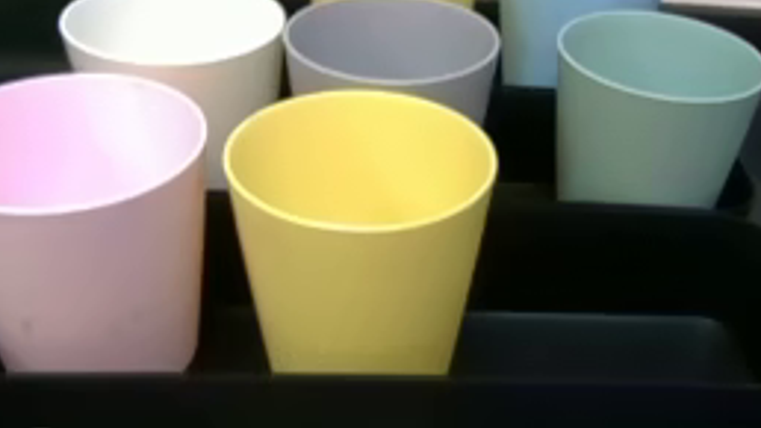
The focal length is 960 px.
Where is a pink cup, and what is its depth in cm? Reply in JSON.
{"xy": [63, 222], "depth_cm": 24.9}
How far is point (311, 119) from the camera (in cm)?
30.6
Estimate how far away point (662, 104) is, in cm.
33.5
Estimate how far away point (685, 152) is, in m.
0.348
